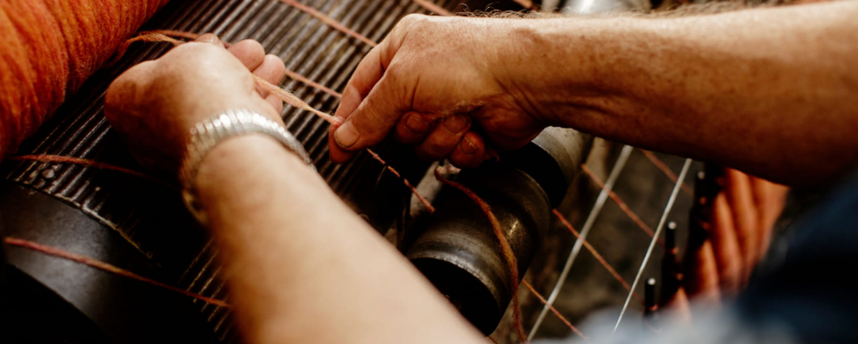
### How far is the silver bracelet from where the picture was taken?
I'd estimate 35.0cm.

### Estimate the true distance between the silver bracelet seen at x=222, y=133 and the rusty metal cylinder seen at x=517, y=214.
The distance is about 21.8cm.

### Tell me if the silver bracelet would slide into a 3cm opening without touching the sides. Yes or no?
No

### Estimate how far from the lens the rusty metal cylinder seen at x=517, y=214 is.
Its depth is about 43.9cm.

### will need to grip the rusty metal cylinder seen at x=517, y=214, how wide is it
About 8.4cm across.

